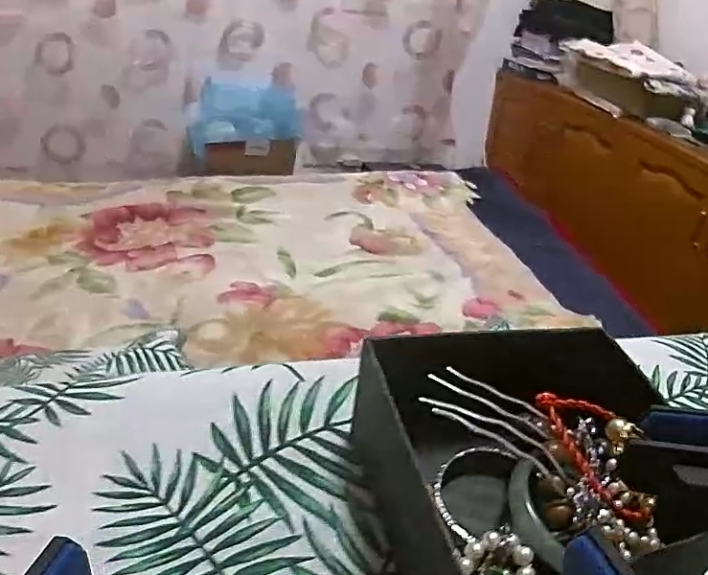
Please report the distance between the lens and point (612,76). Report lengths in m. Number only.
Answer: 1.641
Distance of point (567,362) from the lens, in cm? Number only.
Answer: 27.5
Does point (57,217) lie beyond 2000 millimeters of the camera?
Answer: No.
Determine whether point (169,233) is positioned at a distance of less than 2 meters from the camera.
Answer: Yes.
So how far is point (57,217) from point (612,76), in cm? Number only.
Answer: 159.4
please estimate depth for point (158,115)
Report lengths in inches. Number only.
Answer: 74.4
